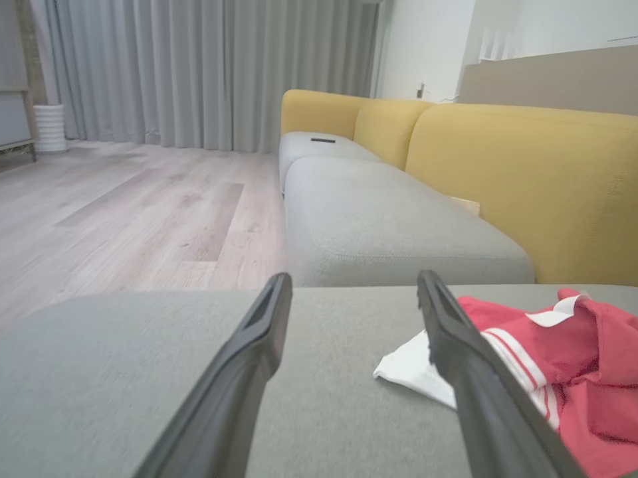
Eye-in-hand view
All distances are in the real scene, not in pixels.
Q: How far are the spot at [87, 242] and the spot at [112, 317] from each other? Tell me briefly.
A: About 119.4cm.
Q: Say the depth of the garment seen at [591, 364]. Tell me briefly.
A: 25.5cm from the camera.
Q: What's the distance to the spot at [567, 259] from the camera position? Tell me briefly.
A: About 70.0cm from the camera.
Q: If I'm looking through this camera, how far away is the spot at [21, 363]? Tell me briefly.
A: 31.5cm.
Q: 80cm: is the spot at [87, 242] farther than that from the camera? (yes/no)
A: yes
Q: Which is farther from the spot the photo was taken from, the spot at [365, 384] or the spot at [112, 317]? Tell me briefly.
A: Probably the spot at [112, 317].
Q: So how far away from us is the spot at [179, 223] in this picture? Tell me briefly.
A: 162.5cm from the camera.
